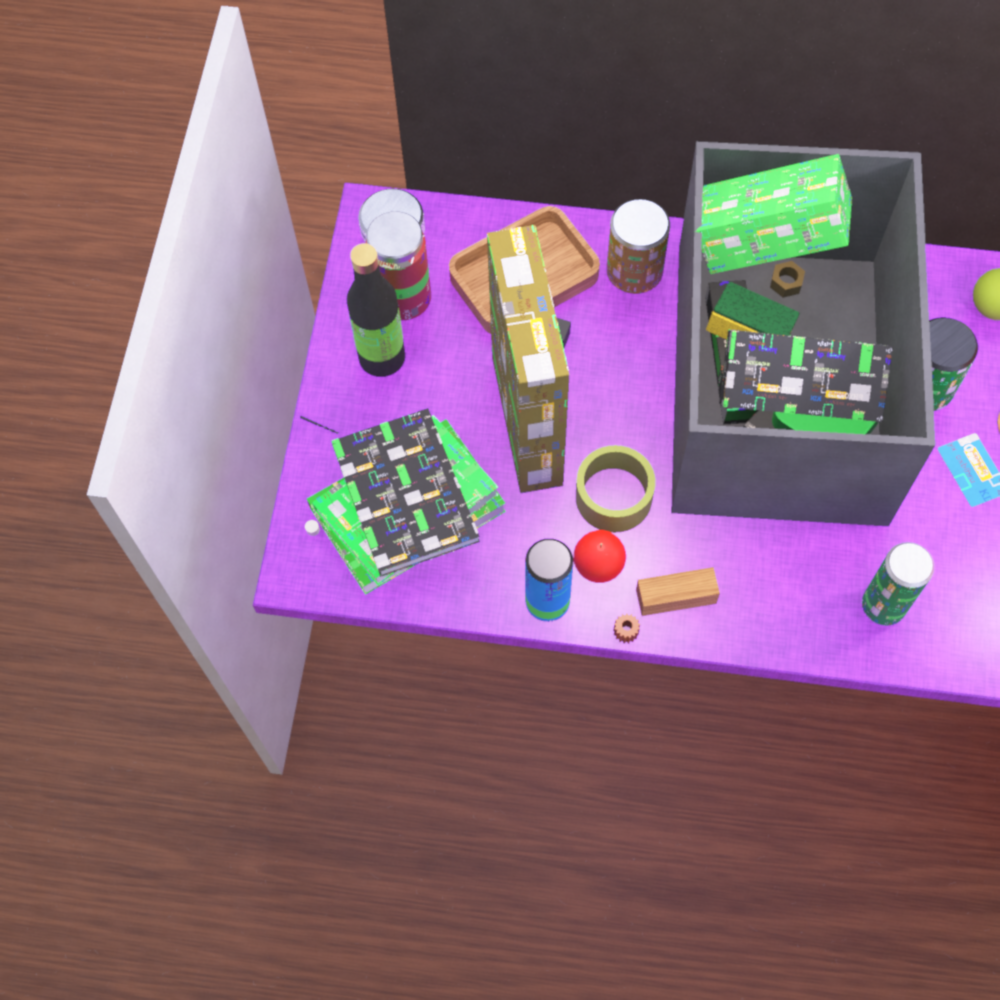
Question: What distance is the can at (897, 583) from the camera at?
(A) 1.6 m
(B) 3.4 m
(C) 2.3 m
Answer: A

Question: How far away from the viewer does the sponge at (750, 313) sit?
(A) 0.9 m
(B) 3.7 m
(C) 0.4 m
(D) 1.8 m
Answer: D

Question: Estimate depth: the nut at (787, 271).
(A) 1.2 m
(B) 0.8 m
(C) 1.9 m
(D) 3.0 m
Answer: C

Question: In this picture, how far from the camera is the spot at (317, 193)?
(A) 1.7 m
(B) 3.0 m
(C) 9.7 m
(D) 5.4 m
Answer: B

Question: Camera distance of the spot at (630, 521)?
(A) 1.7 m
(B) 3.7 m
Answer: A

